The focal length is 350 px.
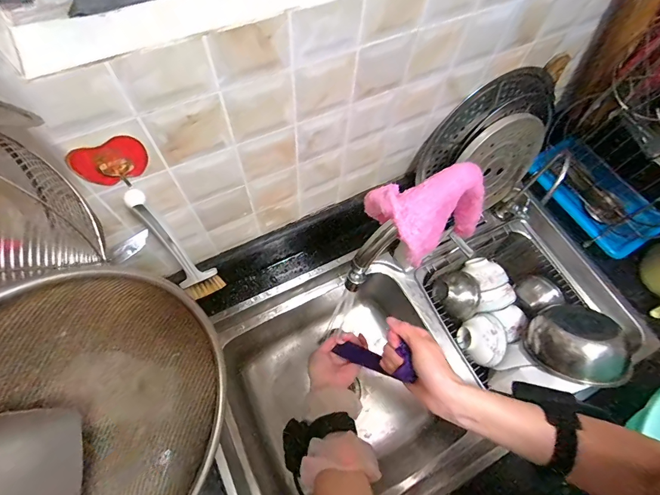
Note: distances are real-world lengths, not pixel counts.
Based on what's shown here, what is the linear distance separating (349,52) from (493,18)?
0.204 metres

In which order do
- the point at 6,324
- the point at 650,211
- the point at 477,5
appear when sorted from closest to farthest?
the point at 6,324, the point at 477,5, the point at 650,211

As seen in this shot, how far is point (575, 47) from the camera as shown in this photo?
0.563 m

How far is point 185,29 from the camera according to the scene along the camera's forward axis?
269 mm

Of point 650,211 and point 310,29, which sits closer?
point 310,29

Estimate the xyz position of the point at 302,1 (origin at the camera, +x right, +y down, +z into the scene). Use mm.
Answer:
(-23, -208, 295)

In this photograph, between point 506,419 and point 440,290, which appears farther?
point 440,290

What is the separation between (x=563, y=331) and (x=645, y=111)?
1.282 ft

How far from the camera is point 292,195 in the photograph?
1.770 ft

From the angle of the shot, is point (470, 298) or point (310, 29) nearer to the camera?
point (310, 29)

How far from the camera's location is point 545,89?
0.589m

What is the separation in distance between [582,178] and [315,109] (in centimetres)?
63.7

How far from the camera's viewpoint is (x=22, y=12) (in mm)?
264

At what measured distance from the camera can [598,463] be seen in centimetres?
35.9

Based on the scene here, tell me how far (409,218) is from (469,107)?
1.020 ft

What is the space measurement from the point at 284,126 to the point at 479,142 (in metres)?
0.376

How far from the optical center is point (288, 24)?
298 mm

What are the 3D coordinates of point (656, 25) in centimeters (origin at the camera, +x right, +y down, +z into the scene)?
(45.8, -31.2, 49.0)

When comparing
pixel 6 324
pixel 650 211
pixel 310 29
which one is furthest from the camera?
pixel 650 211

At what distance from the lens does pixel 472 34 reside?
1.409 ft

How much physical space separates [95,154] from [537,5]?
0.535 m

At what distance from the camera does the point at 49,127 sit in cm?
27.6

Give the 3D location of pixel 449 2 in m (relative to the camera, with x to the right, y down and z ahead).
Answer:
(0.126, -0.258, 0.368)
